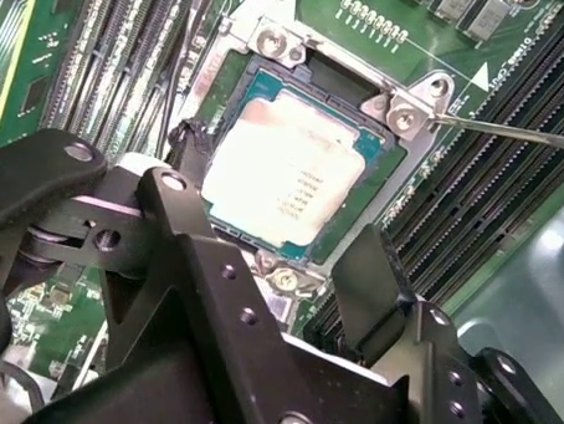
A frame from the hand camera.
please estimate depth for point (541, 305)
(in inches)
It's 6.6 in away.
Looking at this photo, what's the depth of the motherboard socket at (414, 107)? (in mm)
155 mm, roughly.
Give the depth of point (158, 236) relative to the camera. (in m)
0.101 m, roughly.
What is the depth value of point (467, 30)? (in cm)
Roughly 14.4 cm from the viewpoint.
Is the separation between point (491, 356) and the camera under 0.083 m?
No
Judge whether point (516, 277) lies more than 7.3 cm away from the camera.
Yes
